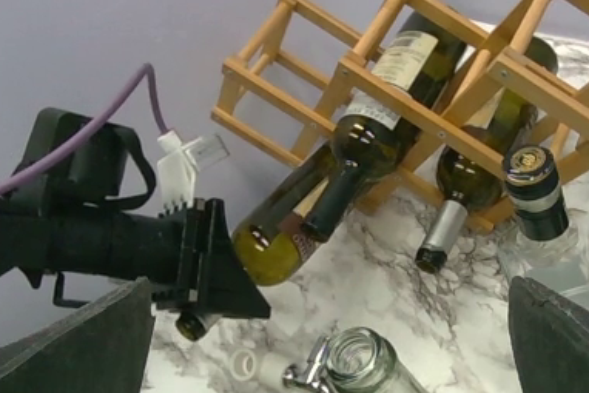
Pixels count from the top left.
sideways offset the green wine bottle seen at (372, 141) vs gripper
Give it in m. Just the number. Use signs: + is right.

0.027

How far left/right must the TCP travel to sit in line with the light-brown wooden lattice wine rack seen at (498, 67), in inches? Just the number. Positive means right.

4.7

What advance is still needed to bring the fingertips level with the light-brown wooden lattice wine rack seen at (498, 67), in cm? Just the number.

29.7

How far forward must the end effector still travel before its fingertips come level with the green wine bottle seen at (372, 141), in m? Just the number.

0.338

